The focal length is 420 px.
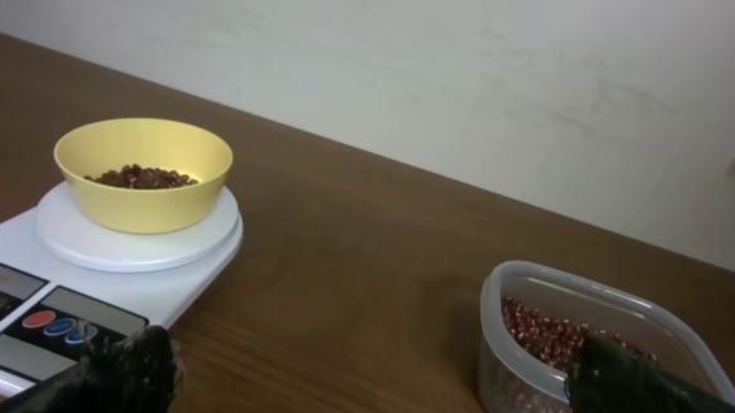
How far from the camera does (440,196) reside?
0.57m

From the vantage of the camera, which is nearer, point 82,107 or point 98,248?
point 98,248

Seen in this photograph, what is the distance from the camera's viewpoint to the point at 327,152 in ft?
1.98

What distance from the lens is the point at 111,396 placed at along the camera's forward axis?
0.250 feet

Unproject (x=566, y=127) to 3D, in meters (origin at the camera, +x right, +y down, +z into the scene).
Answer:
(0.268, -0.106, 0.555)

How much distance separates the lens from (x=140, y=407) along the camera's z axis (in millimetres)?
85

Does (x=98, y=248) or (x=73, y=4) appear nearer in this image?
(x=98, y=248)

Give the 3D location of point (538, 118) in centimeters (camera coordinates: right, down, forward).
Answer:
(23.1, -11.8, 55.9)

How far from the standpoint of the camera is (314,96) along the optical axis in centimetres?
62.4

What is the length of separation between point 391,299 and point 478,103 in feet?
1.07

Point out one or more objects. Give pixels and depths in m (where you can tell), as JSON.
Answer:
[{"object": "bowl", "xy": [144, 187]}, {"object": "container", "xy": [525, 381], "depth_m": 0.240}, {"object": "scale", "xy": [96, 270], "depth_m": 0.292}]

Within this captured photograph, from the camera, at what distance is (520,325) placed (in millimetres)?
312

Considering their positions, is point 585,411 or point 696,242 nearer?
point 585,411

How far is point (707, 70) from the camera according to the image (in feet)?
1.59

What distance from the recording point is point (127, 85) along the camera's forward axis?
0.65 meters

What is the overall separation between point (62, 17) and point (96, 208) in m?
0.57

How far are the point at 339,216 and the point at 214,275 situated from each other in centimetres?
17.0

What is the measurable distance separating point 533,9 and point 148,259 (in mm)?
498
